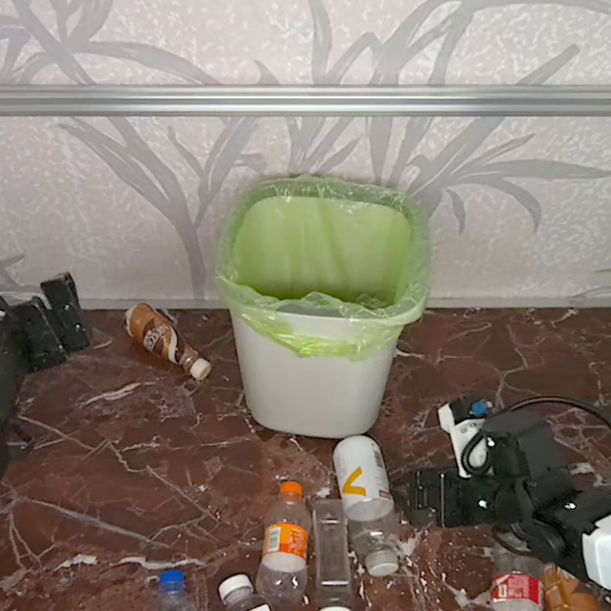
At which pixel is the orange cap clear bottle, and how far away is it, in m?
(284, 579), 0.861 m
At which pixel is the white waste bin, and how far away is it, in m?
(288, 389), 0.975 m
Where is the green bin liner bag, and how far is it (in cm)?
(332, 268), 106.3 cm
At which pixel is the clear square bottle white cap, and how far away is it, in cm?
(332, 574), 86.9 cm
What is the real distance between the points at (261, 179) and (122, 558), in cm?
59.8
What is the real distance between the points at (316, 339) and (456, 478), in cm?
23.0
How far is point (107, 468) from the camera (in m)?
1.040
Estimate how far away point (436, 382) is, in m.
1.145
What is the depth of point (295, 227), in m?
1.017
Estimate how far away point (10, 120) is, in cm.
101.1
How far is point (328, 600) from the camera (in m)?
0.867
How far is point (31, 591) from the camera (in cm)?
91.0
